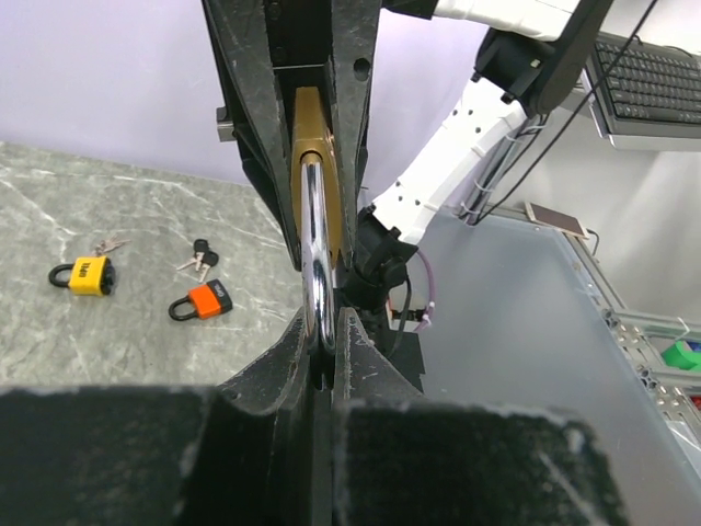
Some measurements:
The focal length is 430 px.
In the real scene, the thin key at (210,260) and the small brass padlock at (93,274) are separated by 14.6 centimetres, point to point.
